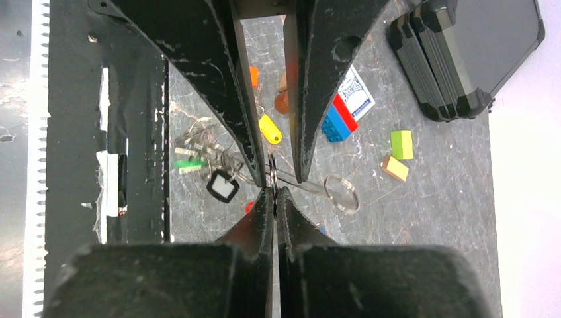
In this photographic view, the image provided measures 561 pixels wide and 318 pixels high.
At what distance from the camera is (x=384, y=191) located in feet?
1.635

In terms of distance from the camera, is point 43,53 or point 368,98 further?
point 368,98

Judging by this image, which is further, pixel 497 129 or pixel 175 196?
pixel 497 129

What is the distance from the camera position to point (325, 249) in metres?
0.034

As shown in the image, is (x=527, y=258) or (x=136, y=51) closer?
(x=136, y=51)

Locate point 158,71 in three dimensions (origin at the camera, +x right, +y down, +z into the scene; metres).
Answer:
(-0.146, -0.106, 0.344)

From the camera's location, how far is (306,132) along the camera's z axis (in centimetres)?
11.3

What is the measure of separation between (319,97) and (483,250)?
28.02 inches

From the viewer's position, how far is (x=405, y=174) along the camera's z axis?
1.654ft

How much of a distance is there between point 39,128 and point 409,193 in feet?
1.793

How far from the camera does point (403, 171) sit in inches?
19.77

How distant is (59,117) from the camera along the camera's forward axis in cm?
29.6

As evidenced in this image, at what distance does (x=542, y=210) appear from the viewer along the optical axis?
598 mm

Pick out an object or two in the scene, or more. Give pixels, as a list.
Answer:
- round ring (341, 193)
- keyring (272, 173)

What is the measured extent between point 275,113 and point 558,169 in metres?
0.603

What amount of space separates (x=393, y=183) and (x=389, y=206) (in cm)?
4.1

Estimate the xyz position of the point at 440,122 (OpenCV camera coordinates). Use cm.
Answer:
(32.9, -7.7, 58.0)

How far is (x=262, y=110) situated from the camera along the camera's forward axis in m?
0.402
